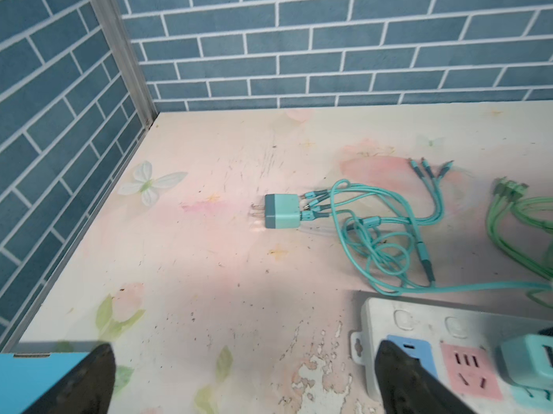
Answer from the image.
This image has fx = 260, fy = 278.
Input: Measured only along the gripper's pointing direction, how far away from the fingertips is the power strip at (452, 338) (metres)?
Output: 0.087 metres
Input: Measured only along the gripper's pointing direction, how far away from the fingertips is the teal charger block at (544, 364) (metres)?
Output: 0.040 metres
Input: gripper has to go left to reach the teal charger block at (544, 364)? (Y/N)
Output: N
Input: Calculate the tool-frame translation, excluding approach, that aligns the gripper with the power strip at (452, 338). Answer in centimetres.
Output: Right: 18.1 centimetres and down: 10.9 centimetres
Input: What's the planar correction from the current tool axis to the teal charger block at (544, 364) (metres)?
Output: Right: 0.189 metres and down: 0.069 metres
